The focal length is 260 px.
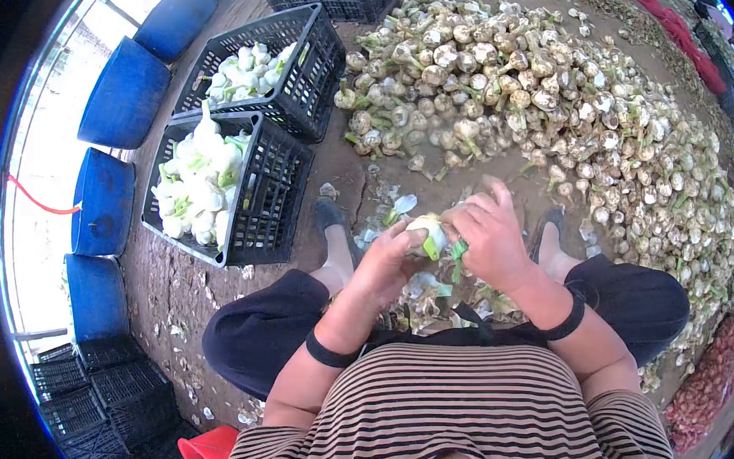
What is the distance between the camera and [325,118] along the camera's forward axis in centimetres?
62.4

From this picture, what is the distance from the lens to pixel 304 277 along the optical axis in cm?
48.3

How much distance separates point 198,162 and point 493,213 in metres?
0.530

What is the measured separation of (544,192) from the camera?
60.5cm

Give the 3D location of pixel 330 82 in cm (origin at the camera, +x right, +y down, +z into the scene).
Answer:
(-10.6, -38.6, 60.5)

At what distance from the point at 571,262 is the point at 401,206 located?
0.456 m

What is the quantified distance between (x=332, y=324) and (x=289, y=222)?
0.379 m

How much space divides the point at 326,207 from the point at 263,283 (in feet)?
0.881

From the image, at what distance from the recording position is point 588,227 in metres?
0.566

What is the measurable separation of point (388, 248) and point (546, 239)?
1.610ft

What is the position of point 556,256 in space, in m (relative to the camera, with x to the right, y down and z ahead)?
(0.443, 0.064, 0.492)

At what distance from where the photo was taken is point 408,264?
0.334 metres

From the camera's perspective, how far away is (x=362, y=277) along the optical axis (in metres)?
0.300

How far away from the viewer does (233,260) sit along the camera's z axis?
445mm

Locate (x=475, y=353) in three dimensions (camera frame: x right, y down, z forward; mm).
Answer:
(108, 127, 228)

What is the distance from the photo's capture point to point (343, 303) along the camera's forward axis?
29.6cm

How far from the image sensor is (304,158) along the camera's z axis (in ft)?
2.026
